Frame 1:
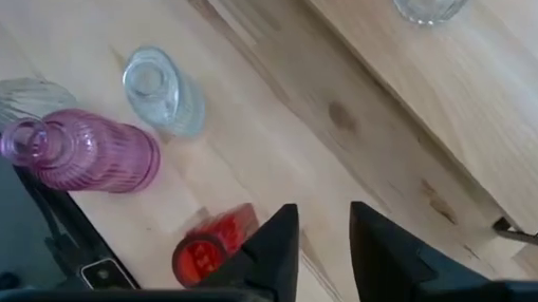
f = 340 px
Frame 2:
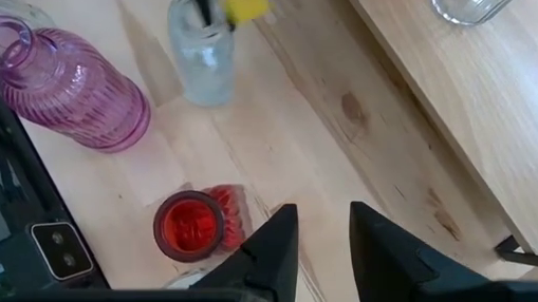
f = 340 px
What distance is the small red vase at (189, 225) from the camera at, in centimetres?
Roughly 18.7 centimetres
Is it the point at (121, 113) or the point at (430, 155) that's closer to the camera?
The point at (121, 113)
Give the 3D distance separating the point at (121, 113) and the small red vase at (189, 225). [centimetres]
Roughly 11.9 centimetres
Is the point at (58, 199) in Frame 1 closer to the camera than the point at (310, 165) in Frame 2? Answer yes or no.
No
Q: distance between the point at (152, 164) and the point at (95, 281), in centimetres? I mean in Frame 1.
Roughly 10.8 centimetres
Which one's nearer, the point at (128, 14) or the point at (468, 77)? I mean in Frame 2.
The point at (468, 77)
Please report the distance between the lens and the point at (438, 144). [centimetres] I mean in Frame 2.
Roughly 30.2 centimetres
